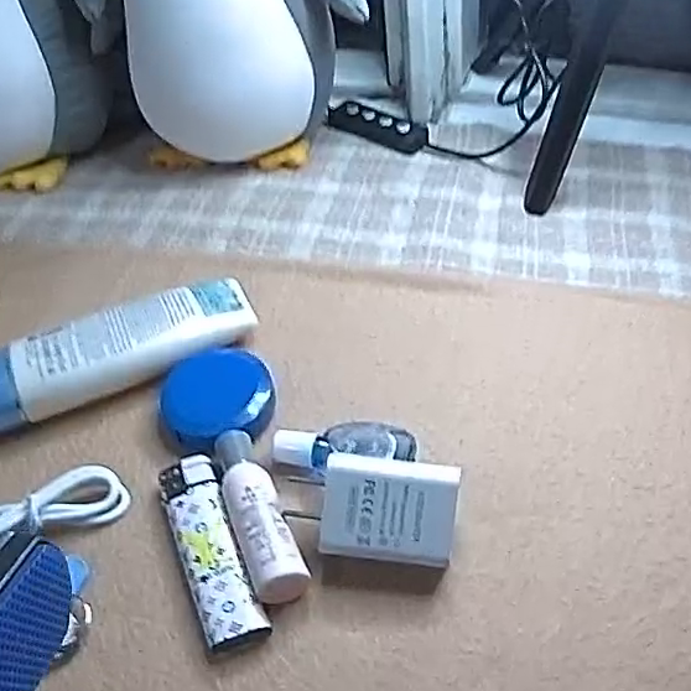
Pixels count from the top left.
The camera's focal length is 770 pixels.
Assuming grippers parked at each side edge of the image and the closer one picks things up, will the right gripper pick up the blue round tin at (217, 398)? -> No
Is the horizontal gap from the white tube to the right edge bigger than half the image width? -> Yes
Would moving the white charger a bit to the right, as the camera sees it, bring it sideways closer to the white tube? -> No
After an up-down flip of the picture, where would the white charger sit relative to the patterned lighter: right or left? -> Right
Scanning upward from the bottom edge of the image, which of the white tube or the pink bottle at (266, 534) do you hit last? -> The white tube
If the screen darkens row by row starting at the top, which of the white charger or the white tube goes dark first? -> The white tube
